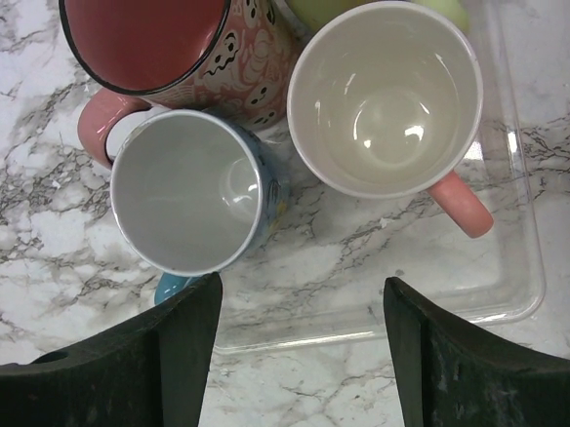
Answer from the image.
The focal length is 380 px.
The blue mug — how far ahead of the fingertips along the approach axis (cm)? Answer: 10.6 cm.
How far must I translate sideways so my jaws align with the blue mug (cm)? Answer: Left by 7.0 cm.
